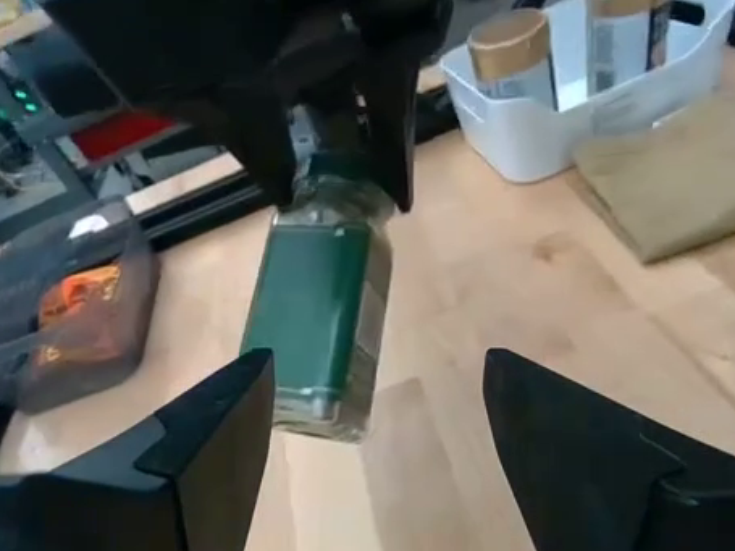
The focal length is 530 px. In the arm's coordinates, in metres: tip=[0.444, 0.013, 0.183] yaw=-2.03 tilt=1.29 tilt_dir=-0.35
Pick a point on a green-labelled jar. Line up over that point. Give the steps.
Green-labelled jar: pixel (317, 320)
Going straight down, the gripper lands: below the picture
Gap right in the picture ≈ -0.029 m
Gap up in the picture ≈ 0.061 m
Picture right, in the arm's axes = (cos(yaw), sin(yaw)) = (cos(-2.03), sin(-2.03)) = (-0.443, -0.896)
Picture up, in the arm's axes = (-sin(yaw), cos(yaw)) = (0.896, -0.443)
Move = gap right × picture right + gap up × picture up = -0.029 × (-0.443, -0.896) + 0.061 × (0.896, -0.443) = (0.068, -0.001) m
Goal = tip + move = (0.444, 0.013) + (0.068, -0.001) = (0.512, 0.012) m
Length of the move = √(0.068² + (-0.001)²) = 0.068 m
Lined up before the move (within 0.02 m)? 0.068 ≥ 0.02, so no
